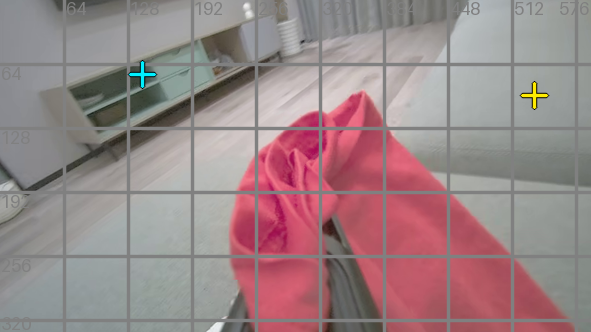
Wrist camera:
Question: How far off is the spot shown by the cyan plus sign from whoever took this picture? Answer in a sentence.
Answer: Measured from the camera, the spot shown by the cyan plus sign is 1.99 meters away.

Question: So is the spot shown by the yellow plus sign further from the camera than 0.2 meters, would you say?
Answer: Yes

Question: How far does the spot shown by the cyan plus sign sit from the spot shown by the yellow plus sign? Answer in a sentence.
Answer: Measured in 3D, the distance from the spot shown by the yellow plus sign to the spot shown by the cyan plus sign is 2.19 meters.

